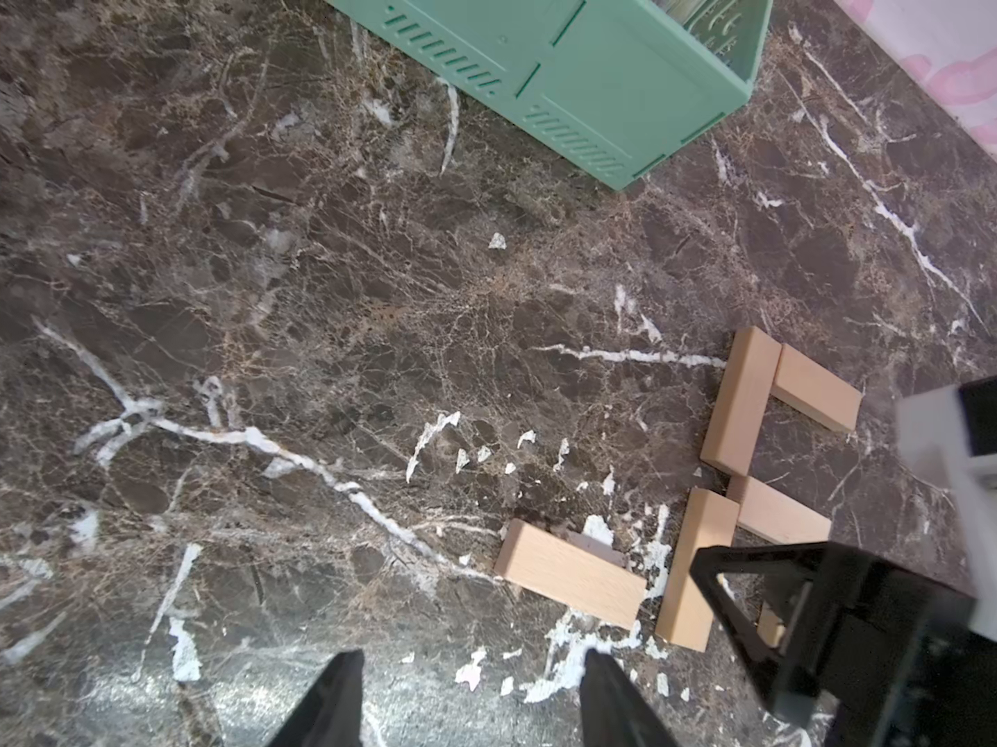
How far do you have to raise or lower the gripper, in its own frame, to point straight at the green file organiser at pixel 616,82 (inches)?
up by 4.7 inches
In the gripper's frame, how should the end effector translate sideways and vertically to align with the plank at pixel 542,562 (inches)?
right by 1.4 inches, down by 3.4 inches
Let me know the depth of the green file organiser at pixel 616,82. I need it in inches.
approx. 8.4 inches
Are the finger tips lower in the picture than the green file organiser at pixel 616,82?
yes
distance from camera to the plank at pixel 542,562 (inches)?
approx. 9.7 inches
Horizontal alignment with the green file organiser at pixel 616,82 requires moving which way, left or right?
right
